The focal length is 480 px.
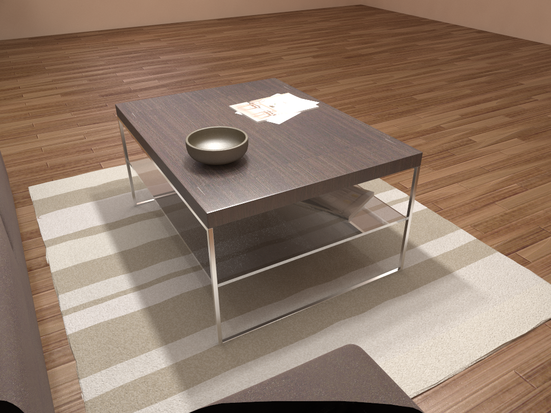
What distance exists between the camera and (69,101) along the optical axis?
13.0 feet

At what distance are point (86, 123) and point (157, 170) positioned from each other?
157cm

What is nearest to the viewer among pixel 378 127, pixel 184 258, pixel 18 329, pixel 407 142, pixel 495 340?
pixel 18 329

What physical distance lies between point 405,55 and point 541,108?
184 cm

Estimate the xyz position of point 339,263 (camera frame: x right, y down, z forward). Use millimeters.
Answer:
(279, 251, 2088)

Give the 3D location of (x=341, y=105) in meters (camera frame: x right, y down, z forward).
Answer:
(0.54, -0.82, 3.86)

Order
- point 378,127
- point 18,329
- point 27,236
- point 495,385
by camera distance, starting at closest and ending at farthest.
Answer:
point 18,329, point 495,385, point 27,236, point 378,127

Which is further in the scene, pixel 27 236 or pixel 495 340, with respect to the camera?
pixel 27 236

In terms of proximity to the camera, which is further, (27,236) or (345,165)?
(27,236)

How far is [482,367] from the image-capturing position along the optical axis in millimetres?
1612

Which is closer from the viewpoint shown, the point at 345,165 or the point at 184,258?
the point at 345,165

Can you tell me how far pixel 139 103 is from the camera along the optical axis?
2.23 m

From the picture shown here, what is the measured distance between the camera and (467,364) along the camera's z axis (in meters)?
1.61

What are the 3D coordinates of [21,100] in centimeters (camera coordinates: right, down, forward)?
(-212, -89, 399)

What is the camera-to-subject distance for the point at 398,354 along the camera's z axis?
64.9 inches

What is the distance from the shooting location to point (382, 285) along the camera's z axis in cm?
196

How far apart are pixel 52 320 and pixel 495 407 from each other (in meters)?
1.57

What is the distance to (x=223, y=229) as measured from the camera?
1.84 metres

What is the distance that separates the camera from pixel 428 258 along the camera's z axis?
6.92ft

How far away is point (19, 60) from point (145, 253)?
407cm

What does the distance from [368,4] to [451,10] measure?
183 centimetres

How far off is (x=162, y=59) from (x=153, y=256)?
3542mm

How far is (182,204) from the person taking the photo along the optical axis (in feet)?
6.58
